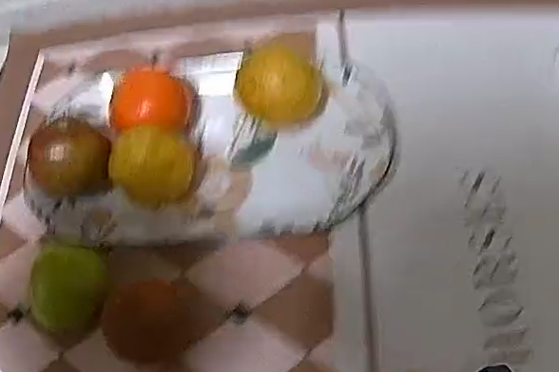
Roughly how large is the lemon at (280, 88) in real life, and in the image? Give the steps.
Physical size ≈ 6.1 cm
Edges: (243, 61), (314, 113)
Size in the image = √((314 − 243)² + (113 − 61)²) = 88 px
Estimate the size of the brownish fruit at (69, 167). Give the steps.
Physical size ≈ 5.6 cm
Edges: (69, 118), (69, 196)
Size in the image = 196 − 118 = 78 px
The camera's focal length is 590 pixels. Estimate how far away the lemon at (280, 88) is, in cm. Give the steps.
Distance from the camera = focal length × physical size / size in the image = 590 × 6.1 / 88 = 40.9 cm
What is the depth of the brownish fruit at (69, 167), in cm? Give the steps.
Distance from the camera = focal length × physical size / size in the image = 590 × 5.6 / 78 = 42.4 cm
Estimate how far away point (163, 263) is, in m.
0.407
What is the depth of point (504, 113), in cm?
42.0
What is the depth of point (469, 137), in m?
0.415
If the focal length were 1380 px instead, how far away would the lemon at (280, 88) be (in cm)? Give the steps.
Distance from the camera = focal length × physical size / size in the image = 1380 × 6.1 / 88 = 95.7 cm
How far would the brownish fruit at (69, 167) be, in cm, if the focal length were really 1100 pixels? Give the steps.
Distance from the camera = focal length × physical size / size in the image = 1100 × 5.6 / 78 = 79.0 cm
